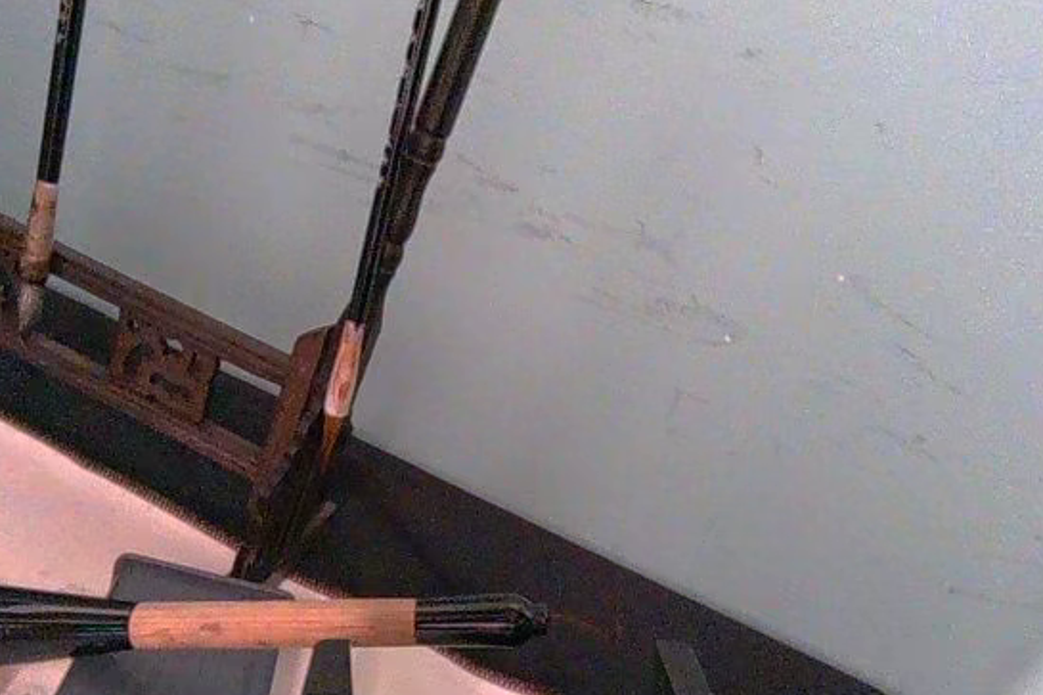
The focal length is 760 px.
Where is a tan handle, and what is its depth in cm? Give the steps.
Location: (163, 625)
Endpoints: (129, 625), (414, 622)
Span in pixels = √((414 - 129)² + (625 - 622)²) = 285 px
Real span ≈ 8.1 cm
Depth = focal length × real span / span in pixels = 760 × 8.1 / 285 = 21.6 cm
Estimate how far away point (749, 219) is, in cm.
38.8
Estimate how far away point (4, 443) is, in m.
0.36
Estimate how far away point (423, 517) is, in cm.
43.3
